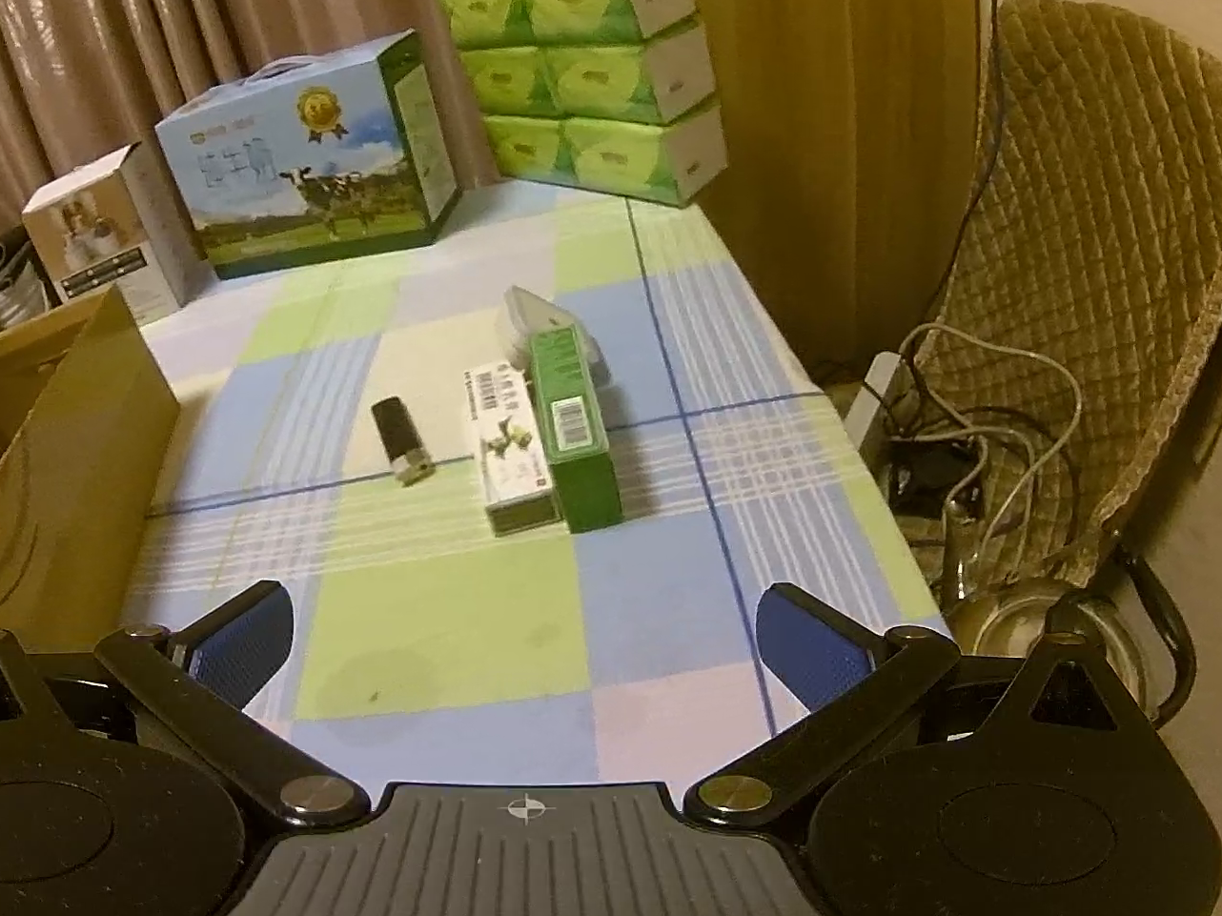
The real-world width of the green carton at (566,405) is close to three centimetres.
